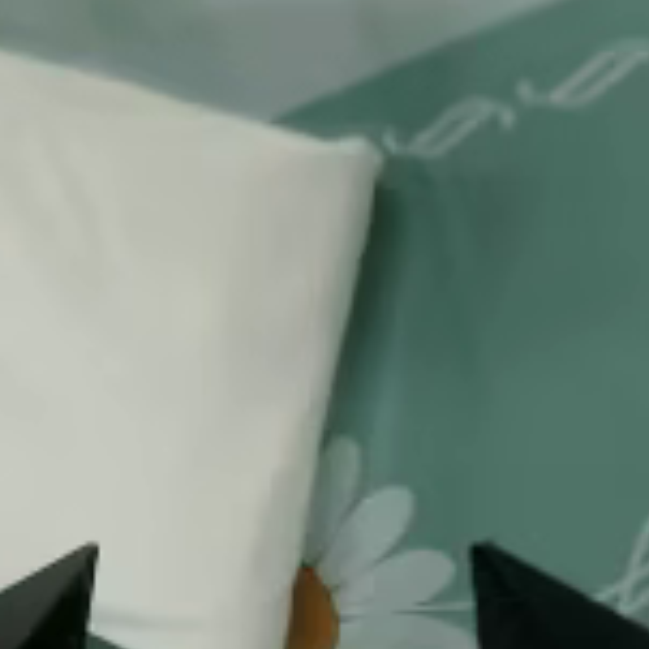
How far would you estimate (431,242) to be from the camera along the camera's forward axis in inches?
9.99

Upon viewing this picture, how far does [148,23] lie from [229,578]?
6.67 inches

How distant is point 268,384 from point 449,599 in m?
0.079

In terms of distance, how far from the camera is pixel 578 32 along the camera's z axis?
0.743ft

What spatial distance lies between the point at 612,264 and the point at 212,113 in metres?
0.120

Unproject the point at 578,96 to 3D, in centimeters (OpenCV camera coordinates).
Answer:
(5.7, -5.1, 22.8)

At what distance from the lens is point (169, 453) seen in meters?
0.309

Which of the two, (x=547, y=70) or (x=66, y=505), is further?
(x=66, y=505)

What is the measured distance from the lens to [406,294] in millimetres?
261

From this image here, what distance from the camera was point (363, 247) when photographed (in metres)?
0.264

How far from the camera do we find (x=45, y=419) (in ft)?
1.113

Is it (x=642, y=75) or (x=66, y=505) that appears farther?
(x=66, y=505)

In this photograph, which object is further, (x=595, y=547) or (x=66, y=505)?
(x=66, y=505)

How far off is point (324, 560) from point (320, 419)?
0.143 feet

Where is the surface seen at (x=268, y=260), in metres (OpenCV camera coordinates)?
(-0.016, -0.018, 0.276)

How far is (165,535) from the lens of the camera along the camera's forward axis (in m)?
0.316

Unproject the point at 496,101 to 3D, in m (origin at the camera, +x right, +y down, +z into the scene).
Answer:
(0.040, -0.053, 0.238)

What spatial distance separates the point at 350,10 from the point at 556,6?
54 millimetres

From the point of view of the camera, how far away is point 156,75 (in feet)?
0.956

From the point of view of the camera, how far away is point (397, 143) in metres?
0.254
